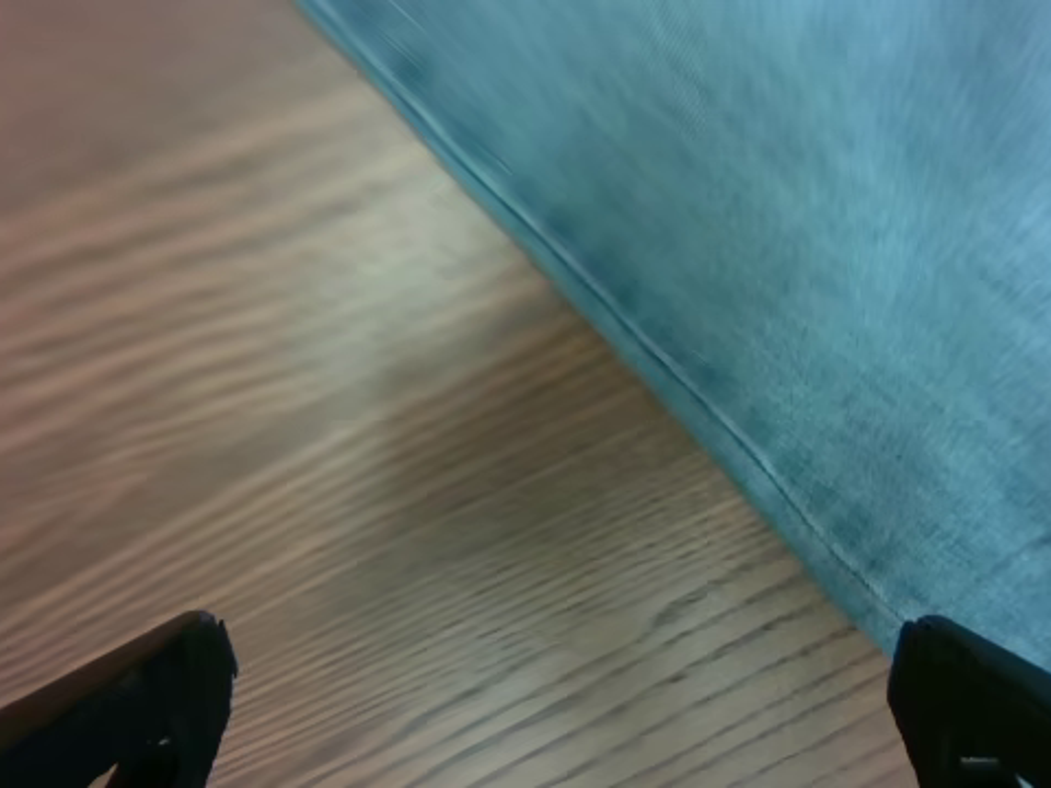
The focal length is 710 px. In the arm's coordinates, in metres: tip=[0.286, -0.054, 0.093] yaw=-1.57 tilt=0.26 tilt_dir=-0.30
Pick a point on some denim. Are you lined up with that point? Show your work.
Denim: at (890, 215)
Spot straight below the gripper: (533, 455)
Gap right in the image: about 0.093 m
Gap up in the image: about 0.064 m
Image right, in the arm's axes = (cos(yaw), sin(yaw)) = (cos(-1.57), sin(-1.57)) = (0.001, -1.000)
Image up, in the arm's axes = (-sin(yaw), cos(yaw)) = (1.000, 0.001)
Move = gap right * image right + gap up * image up = 0.093 * (0.001, -1.000) + 0.064 * (1.000, 0.001) = (0.064, -0.093) m
Target = tip + move = (0.286, -0.054) + (0.064, -0.093) = (0.350, -0.147) m
Distance to move = sqrt(0.064^2 + (-0.093)^2) = 0.113 m
Lined up (within 0.02 m)? 0.113 >= 0.02, so no
